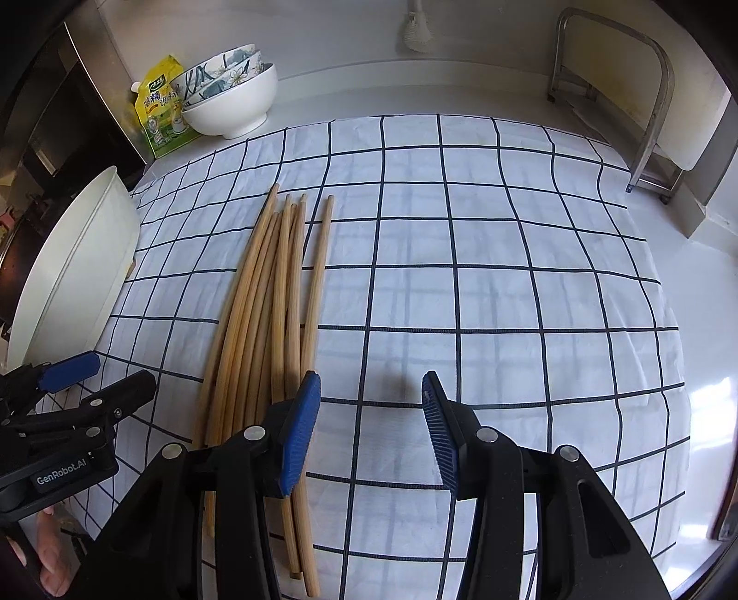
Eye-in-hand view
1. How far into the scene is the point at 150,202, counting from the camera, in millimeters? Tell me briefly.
Relative to the camera, the point at 150,202 sits at a depth of 258 millimeters.
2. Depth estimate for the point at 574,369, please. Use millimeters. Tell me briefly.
The z-distance from the camera to the point at 574,369 is 119 millimeters.
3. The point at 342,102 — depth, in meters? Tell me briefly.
The depth of the point at 342,102 is 0.290 meters.
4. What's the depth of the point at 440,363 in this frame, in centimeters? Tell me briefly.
Seen from the camera, the point at 440,363 lies at a depth of 13.5 centimeters.
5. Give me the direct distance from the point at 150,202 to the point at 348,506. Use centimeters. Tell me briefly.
The Euclidean distance from the point at 150,202 to the point at 348,506 measures 38.5 centimeters.
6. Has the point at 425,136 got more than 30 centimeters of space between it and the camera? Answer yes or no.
no
